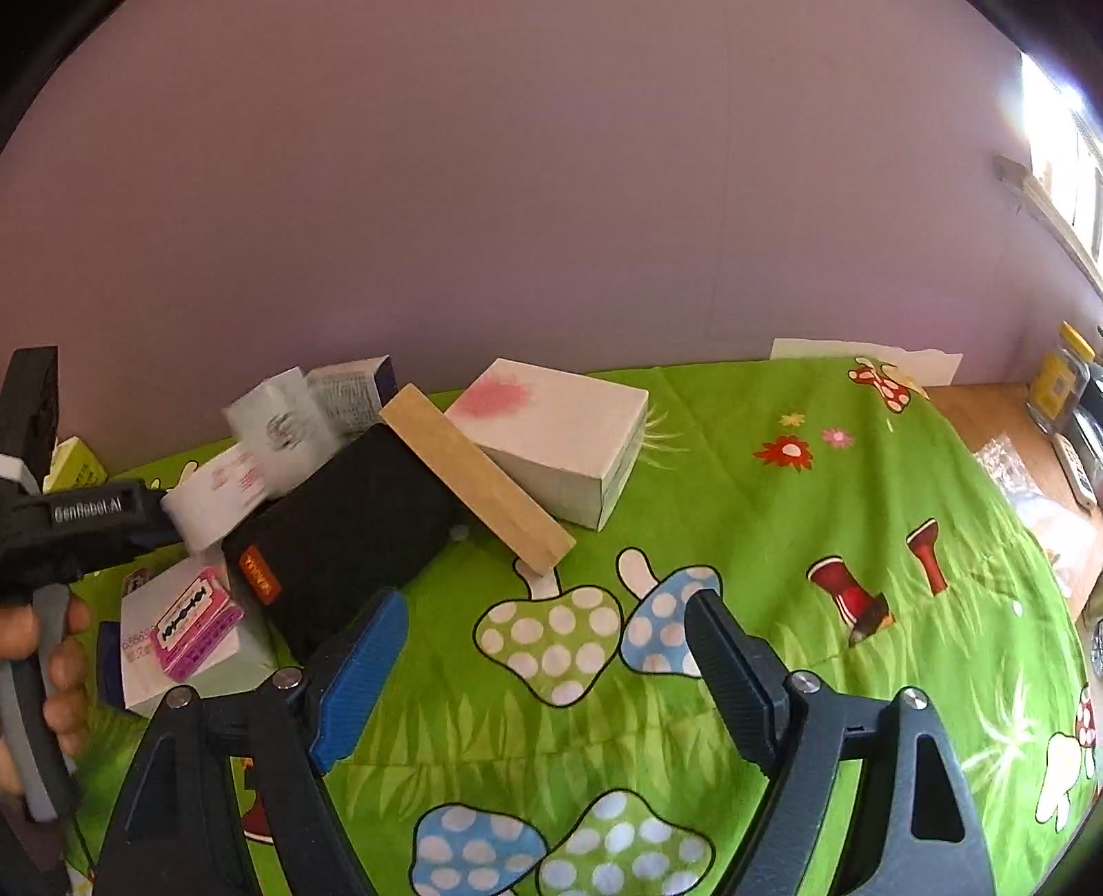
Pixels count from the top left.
Where would the black pouch be in the camera's coordinate system (x right, y down, z forward)? Give x, y, z in metres.
(-0.076, 0.021, 0.150)

